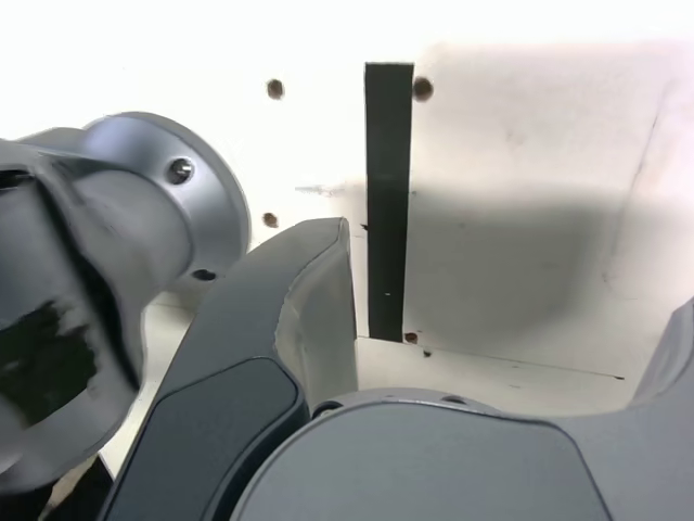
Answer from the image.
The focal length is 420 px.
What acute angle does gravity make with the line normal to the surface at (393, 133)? 1°
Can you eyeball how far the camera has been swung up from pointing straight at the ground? 36°
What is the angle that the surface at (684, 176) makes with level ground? 0°
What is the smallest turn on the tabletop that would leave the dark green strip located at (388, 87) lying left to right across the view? 88°
